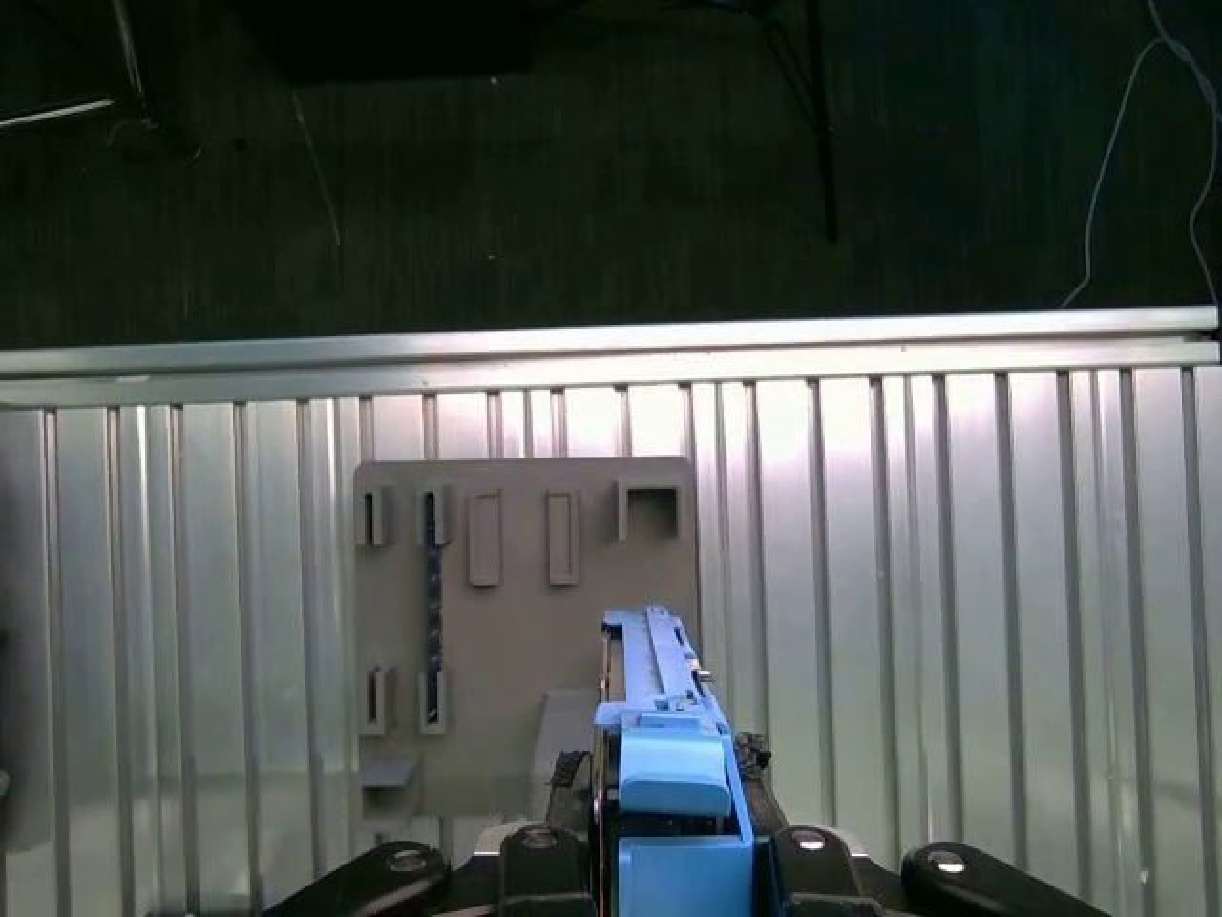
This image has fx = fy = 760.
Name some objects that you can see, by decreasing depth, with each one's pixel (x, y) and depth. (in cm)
1. dark narrow strip: [818, 478]; 47.0 cm
2. dark narrow strip: [753, 444]; 47.0 cm
3. dark narrow strip: [430, 415]; 46.9 cm
4. dark narrow strip: [493, 402]; 46.8 cm
5. dark narrow strip: [560, 440]; 46.7 cm

